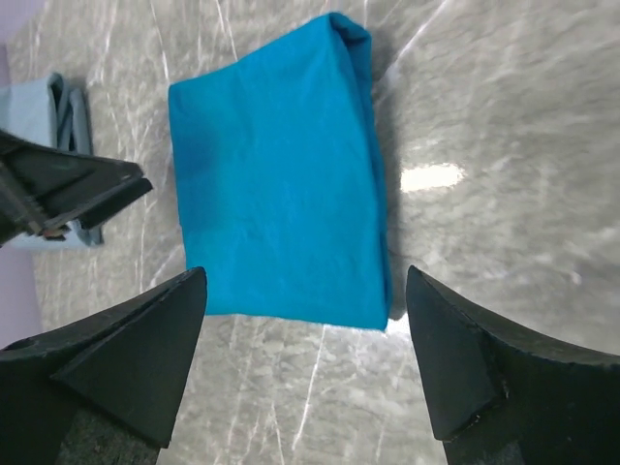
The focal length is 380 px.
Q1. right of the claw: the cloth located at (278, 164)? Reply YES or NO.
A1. NO.

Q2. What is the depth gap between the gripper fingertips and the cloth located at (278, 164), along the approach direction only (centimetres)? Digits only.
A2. 16.5

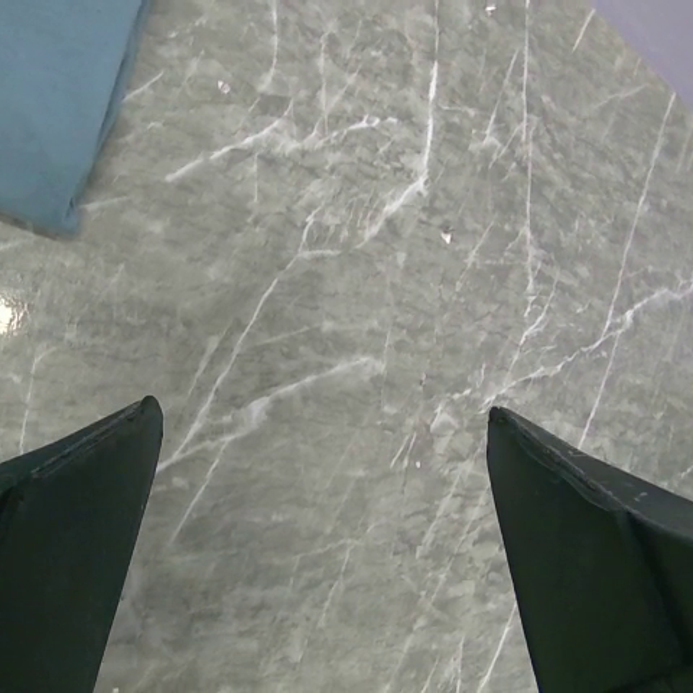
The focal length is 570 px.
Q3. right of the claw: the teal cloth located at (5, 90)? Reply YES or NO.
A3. NO.

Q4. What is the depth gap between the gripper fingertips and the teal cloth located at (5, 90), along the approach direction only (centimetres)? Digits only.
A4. 13.7

